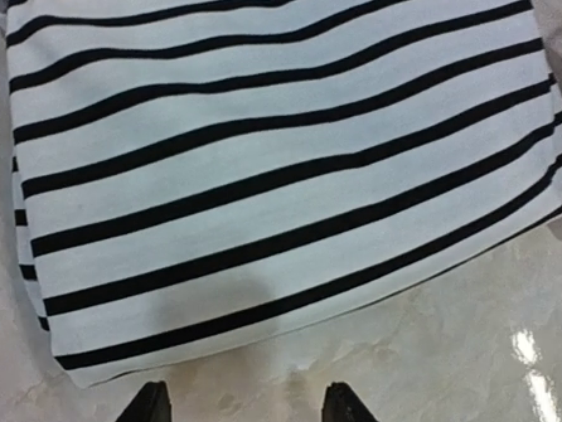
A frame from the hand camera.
(1) Which is at a greater distance from the camera, the spot at pixel (98, 61) or the spot at pixel (393, 328)?
Solution: the spot at pixel (393, 328)
(2) Taking depth into account, what's the distance between the spot at pixel (194, 27) and the spot at pixel (98, 61)? Answer in cm.
Solution: approximately 4 cm
(3) Under 10 cm from the camera, the spot at pixel (194, 27)? True or false?
Solution: false
